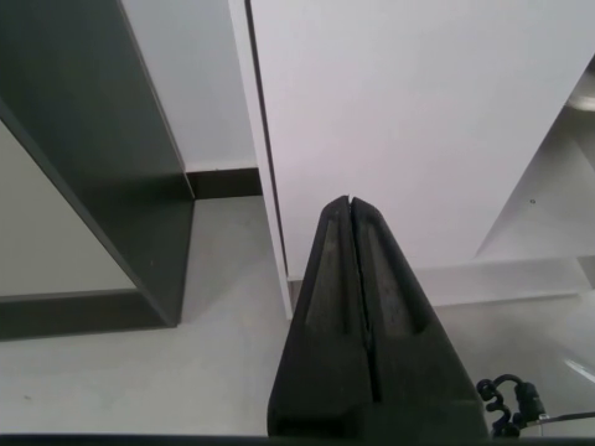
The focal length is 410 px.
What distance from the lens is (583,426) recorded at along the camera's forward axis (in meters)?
0.530

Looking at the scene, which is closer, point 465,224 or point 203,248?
point 465,224

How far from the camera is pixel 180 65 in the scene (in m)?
0.574

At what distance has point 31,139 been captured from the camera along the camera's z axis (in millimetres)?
330

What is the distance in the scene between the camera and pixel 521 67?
28.9 cm

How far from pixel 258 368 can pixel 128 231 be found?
26.8cm

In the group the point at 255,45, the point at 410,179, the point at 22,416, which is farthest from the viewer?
the point at 22,416

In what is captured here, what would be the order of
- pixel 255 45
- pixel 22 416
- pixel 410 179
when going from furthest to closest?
pixel 22 416 > pixel 410 179 > pixel 255 45

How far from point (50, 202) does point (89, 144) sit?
0.231 ft

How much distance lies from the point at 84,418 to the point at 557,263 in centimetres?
74.8

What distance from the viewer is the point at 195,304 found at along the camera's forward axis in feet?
2.141

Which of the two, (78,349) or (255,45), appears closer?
(255,45)

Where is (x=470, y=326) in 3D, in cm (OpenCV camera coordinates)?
(26.8, 16.1, 61.3)

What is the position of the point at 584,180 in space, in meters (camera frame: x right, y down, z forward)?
(0.421, -0.063, 0.574)

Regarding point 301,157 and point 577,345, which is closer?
point 301,157

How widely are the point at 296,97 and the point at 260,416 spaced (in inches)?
17.28

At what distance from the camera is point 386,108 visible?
0.317m

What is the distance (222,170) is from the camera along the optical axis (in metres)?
0.730

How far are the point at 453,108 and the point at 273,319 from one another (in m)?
0.426

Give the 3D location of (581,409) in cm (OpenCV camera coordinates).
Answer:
(39.8, 26.1, 54.1)

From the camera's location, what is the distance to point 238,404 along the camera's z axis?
56.6 cm

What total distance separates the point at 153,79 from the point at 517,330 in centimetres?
65.9

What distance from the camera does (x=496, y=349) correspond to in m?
0.592
